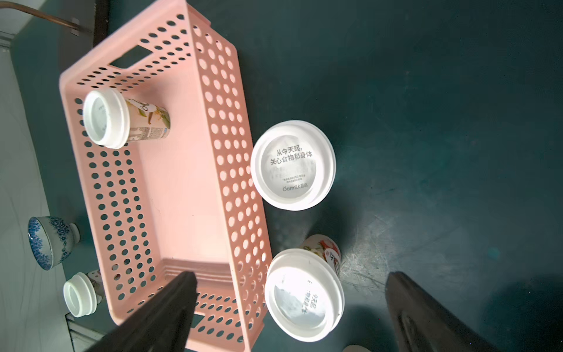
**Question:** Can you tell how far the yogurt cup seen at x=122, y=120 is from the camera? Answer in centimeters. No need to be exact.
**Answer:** 25 cm

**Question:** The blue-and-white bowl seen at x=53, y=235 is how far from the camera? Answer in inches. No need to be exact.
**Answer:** 17 in

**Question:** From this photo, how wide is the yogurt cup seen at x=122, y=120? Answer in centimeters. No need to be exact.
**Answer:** 7 cm

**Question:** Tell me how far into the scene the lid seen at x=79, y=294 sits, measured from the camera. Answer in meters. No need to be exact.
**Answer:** 0.34 m

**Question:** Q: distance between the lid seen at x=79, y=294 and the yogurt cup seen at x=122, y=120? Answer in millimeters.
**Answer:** 312 mm

